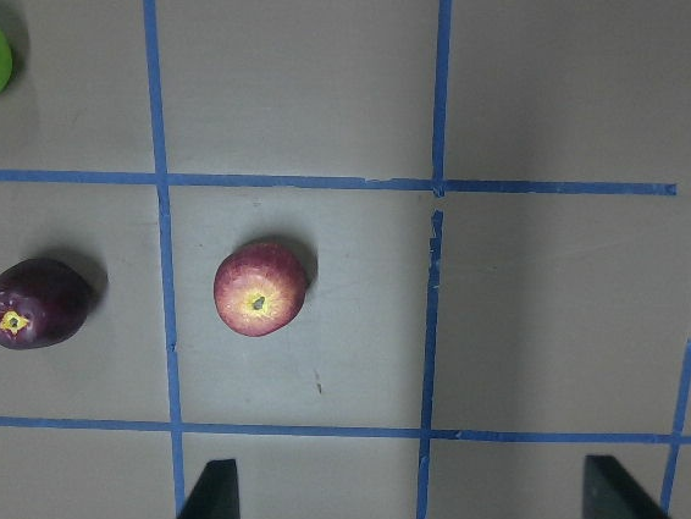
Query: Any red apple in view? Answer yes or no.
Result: yes
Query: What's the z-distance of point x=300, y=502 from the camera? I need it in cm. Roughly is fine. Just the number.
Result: 56
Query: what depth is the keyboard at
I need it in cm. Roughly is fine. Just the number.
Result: not in frame
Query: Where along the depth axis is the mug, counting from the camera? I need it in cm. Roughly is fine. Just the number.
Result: not in the image
